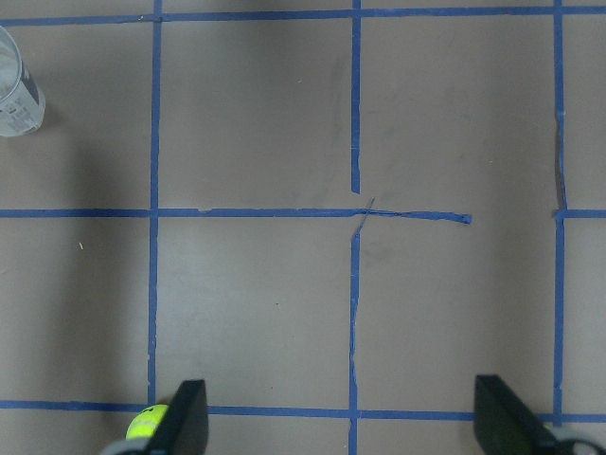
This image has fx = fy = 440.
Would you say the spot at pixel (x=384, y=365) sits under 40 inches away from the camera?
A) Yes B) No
A
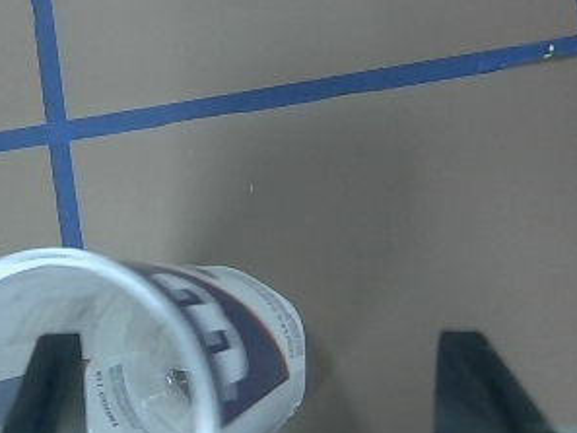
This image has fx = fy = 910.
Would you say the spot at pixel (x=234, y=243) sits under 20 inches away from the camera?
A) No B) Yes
B
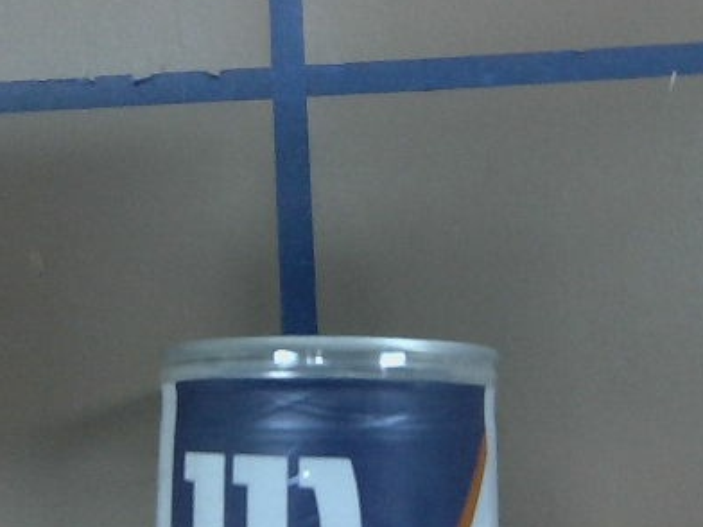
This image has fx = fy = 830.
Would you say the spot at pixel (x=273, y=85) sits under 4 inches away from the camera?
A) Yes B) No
B
